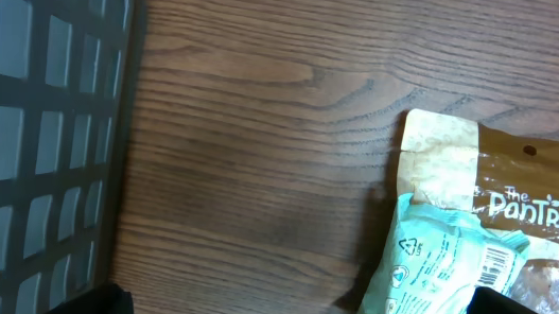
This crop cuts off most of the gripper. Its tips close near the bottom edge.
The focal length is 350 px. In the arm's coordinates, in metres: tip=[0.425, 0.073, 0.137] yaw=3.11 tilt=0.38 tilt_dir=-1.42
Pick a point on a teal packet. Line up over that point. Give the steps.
Teal packet: at (444, 257)
Where the gripper would land: (304, 214)
Error right in the image ~ 0.075 m
Error up in the image ~ -0.012 m
Image right, in the arm's axes = (cos(yaw), sin(yaw)) = (cos(3.11), sin(3.11)) = (-1.000, 0.032)
Image up, in the arm's axes = (-sin(yaw), cos(yaw)) = (-0.032, -1.000)
Move = error right * image right + error up * image up = 0.075 * (-1.000, 0.032) + (-0.012) * (-0.032, -1.000) = (-0.075, 0.014) m
Target = tip + move = (0.425, 0.073) + (-0.075, 0.014) = (0.350, 0.087) m
Distance to move = sqrt((-0.075)**2 + 0.014**2) = 0.076 m
Lined up before moving (within 0.02 m)? 0.076 >= 0.02, so no
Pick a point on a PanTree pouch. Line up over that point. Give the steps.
PanTree pouch: at (541, 187)
Where the gripper would land: (304, 214)
Error right in the image ~ 0.136 m
Error up in the image ~ 0.024 m
Image right, in the arm's axes = (cos(yaw), sin(yaw)) = (cos(3.11), sin(3.11)) = (-1.000, 0.032)
Image up, in the arm's axes = (-sin(yaw), cos(yaw)) = (-0.032, -1.000)
Move = error right * image right + error up * image up = 0.136 * (-1.000, 0.032) + 0.024 * (-0.032, -1.000) = (-0.137, -0.020) m
Target = tip + move = (0.425, 0.073) + (-0.137, -0.020) = (0.288, 0.053) m
Distance to move = sqrt((-0.137)**2 + (-0.020)**2) = 0.138 m
Lined up before moving (within 0.02 m)? 0.138 >= 0.02, so no
